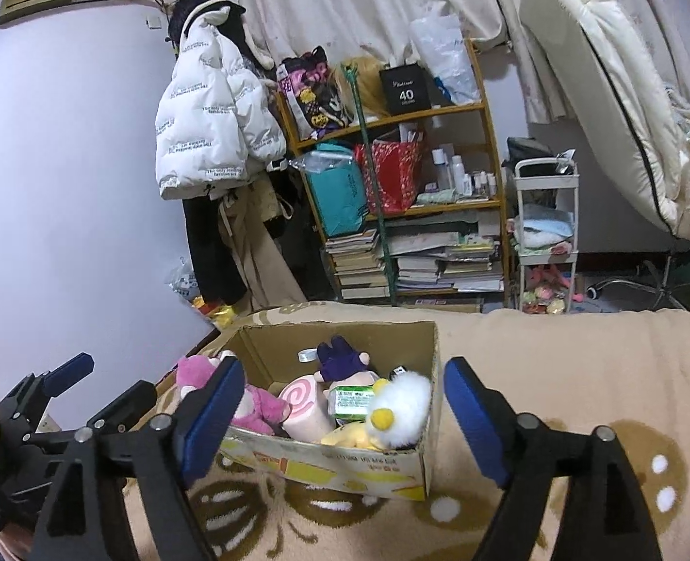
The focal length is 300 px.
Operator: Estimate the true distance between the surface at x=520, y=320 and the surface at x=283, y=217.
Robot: It's about 100.4 centimeters.
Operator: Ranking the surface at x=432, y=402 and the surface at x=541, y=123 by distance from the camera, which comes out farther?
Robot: I think the surface at x=541, y=123.
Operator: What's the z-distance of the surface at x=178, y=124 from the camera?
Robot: The depth is 70.9 centimeters.
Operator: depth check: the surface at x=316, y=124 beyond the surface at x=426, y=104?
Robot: yes
